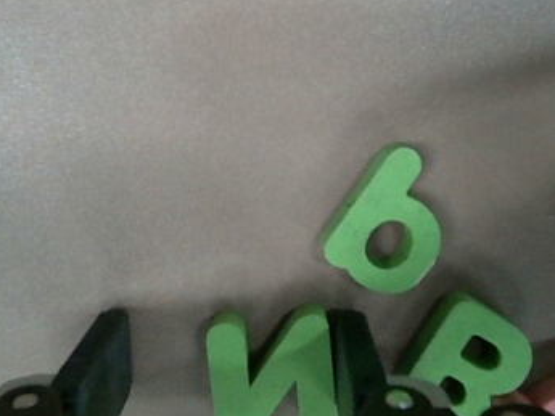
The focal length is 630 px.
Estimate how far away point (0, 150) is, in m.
0.148
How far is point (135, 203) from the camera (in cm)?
15.0
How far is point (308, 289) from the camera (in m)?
0.153
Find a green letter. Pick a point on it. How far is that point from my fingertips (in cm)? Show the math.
Where the fingertips would meet: at (231, 365), depth ~ 16.4 cm
Green letter: at (382, 199), depth ~ 14.4 cm
Forward = object depth - fingertip depth = 14.4 - 16.4 = -2.0 cm
Right of the fingertips ~ 3.6 cm
Down from the fingertips ~ -4.6 cm
Distance = sqrt(forward**2 + right**2 + down**2) = sqrt((-2.0)**2 + 3.6**2 + (-4.6)**2) = 6.2 cm
